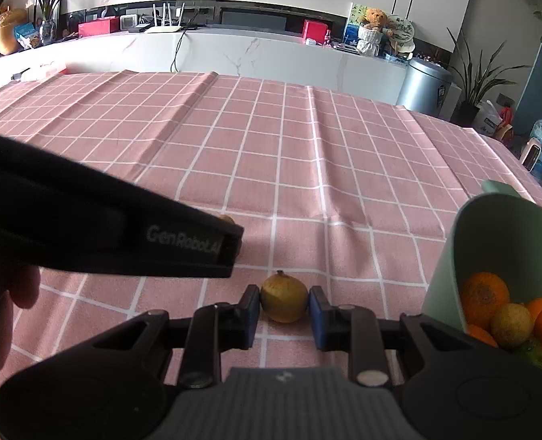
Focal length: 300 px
(1) What's the z-distance of the point at 195,12 from the camera? Tell me briefly.
Solution: Depth: 1.42 m.
(2) What is the Euclidean distance between the table seen at 330,160 and the point at 282,78? Answer in a sentence. Answer "not visible" if you can't see it.
Solution: It comes to 1.40 m.
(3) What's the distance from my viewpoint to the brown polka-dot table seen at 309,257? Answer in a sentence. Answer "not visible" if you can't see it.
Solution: not visible
(4) Which is nearest the camera out of the point at 497,62 and the point at 206,402? Answer in a sentence.
Solution: It's the point at 206,402.
(5) Give a pixel on a yellow-brown fruit, and its distance along the optical axis in m. Answer "not visible" if you can't see it.
Solution: 284,298, 0.13 m
